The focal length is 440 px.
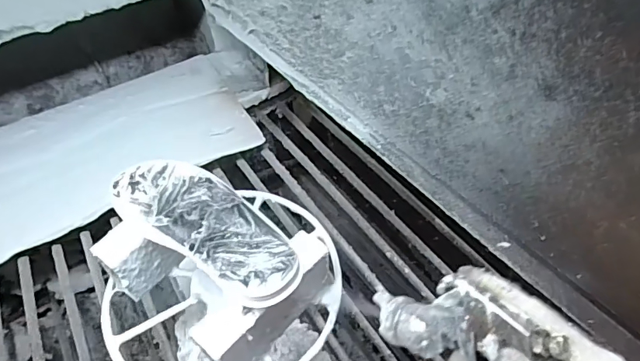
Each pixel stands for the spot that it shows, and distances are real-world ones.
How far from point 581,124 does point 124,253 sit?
511 millimetres

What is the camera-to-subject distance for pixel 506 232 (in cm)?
66.8

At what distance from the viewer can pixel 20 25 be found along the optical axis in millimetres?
1060

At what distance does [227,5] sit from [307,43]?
0.435m

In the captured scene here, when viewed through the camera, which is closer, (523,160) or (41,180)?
(523,160)

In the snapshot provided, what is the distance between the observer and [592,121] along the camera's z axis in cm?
46.0

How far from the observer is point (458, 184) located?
2.334 feet

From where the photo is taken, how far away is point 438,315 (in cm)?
27.5

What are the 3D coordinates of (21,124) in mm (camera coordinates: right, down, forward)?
(-822, -153, 1200)

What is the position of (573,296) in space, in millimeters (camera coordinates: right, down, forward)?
(343, 157, 590)

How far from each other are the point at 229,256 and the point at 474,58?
400 mm

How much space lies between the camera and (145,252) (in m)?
0.486

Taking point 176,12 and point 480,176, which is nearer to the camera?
point 480,176

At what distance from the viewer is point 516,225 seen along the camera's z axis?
639mm

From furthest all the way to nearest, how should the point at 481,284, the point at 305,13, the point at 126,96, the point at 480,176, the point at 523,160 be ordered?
the point at 126,96 → the point at 305,13 → the point at 480,176 → the point at 523,160 → the point at 481,284

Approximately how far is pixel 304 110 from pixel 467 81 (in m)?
0.694

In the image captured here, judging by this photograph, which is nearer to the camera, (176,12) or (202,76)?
(202,76)

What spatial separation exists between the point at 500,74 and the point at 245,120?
70.8 cm

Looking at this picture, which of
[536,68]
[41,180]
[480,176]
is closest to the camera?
[536,68]

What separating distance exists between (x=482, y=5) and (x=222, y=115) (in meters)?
0.755

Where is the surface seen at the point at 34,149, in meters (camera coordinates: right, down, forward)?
(-0.708, -0.076, 1.081)

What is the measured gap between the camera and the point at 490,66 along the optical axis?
1.795ft

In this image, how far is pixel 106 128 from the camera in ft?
3.626
